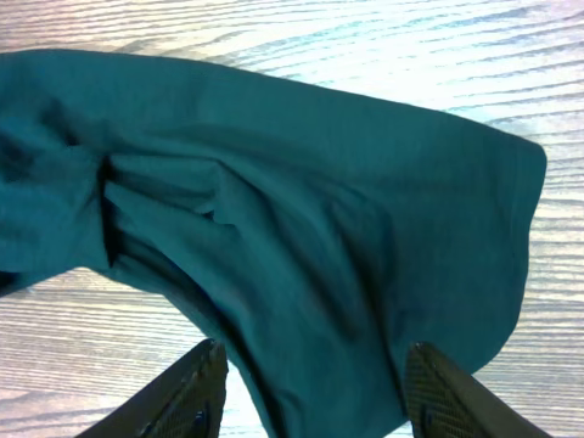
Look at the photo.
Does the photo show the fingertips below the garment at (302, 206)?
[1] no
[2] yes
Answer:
2
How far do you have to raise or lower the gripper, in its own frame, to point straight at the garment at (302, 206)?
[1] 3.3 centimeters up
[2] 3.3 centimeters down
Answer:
2
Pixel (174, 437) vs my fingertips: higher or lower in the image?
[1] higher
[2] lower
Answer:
2
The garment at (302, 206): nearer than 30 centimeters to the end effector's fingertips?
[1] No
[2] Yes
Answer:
2
